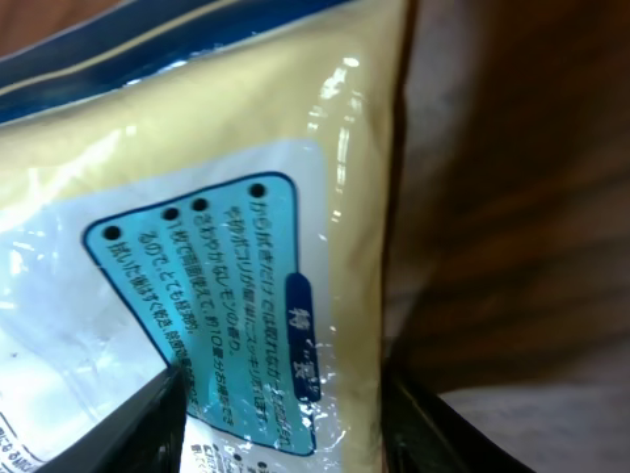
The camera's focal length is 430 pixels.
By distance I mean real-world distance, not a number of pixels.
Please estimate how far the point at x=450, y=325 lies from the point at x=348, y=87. Approx. 5.0 cm
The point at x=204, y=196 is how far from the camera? Approx. 7.4 cm
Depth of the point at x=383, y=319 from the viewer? Approx. 9.0 cm
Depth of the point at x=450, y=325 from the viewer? Approx. 8.6 cm
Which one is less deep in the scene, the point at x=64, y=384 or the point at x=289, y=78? The point at x=289, y=78
